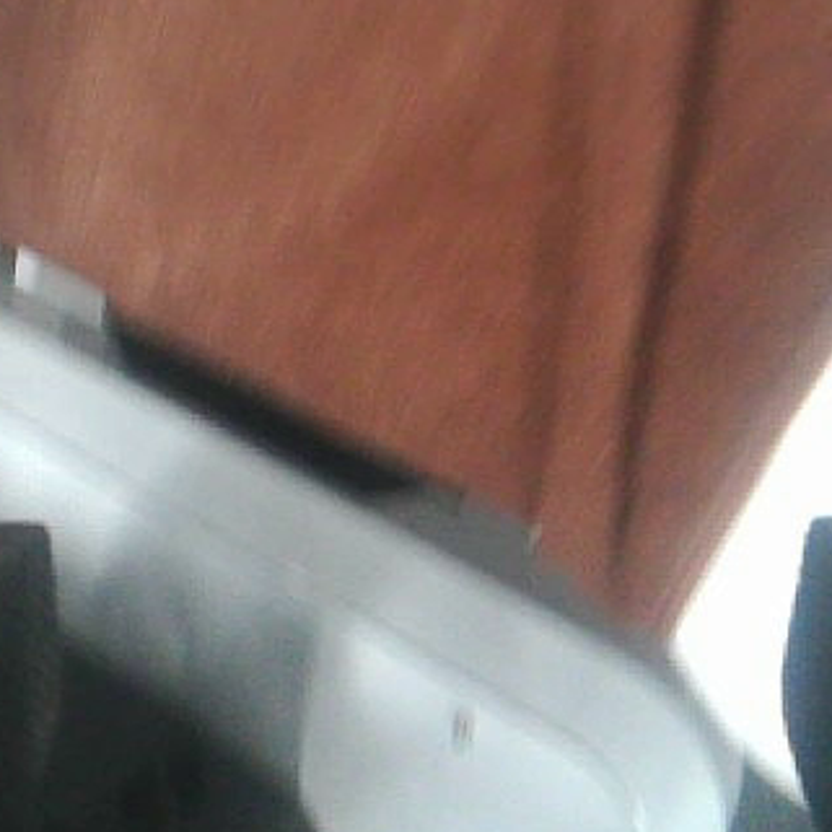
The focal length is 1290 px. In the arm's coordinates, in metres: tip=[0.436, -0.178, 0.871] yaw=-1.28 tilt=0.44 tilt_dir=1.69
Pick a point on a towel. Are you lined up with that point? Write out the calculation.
Towel: pixel (366, 42)
Where the gripper would land: (625, 370)
Error right in the image ≈ -0.042 m
Error up in the image ≈ 0.044 m
Image right, in the arm's axes = (cos(yaw), sin(yaw)) = (cos(-1.28), sin(-1.28)) = (0.287, -0.958)
Image up, in the arm's axes = (-sin(yaw), cos(yaw)) = (0.958, 0.287)
Move = error right * image right + error up * image up = -0.042 * (0.287, -0.958) + 0.044 * (0.958, 0.287) = (0.030, 0.053) m
Target = tip + move = (0.436, -0.178) + (0.030, 0.053) = (0.466, -0.125) m
Distance to move = sqrt(0.030^2 + 0.053^2) = 0.061 m
Lined up (within 0.02 m)? 0.061 >= 0.02, so no
